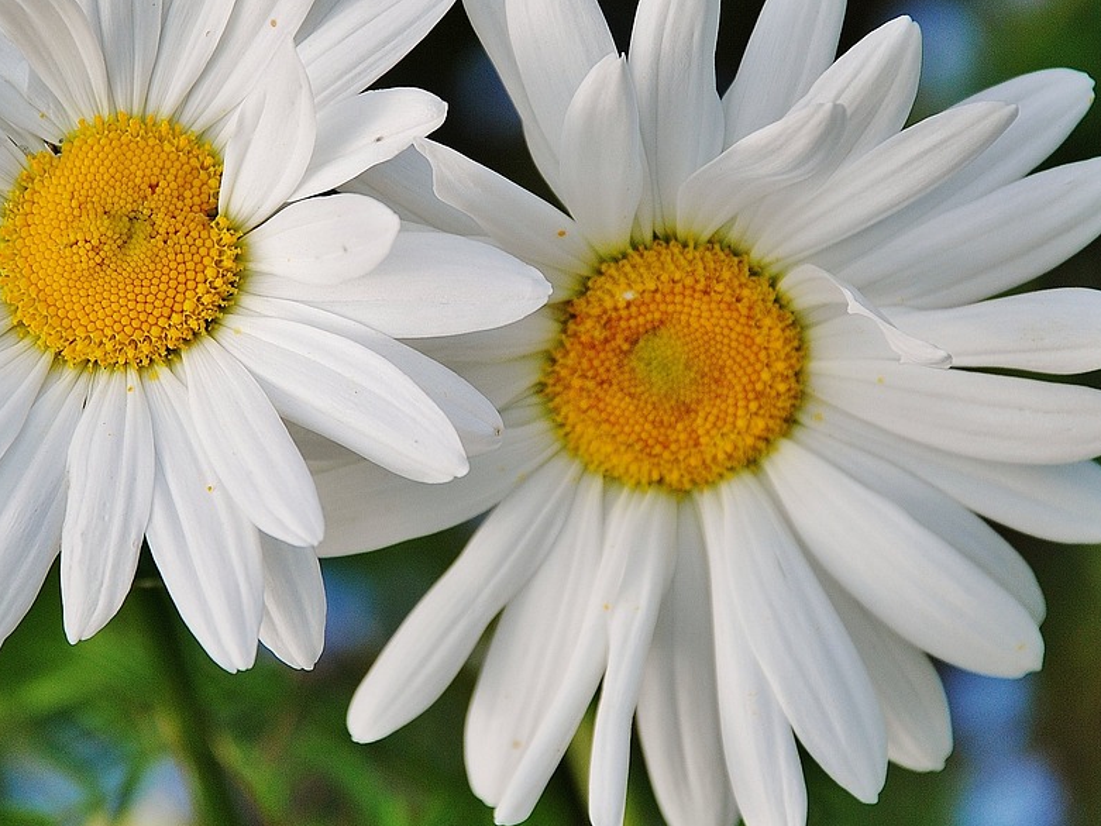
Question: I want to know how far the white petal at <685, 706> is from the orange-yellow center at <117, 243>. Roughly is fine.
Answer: 5 cm.

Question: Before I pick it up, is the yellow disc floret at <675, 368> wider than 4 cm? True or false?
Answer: False.

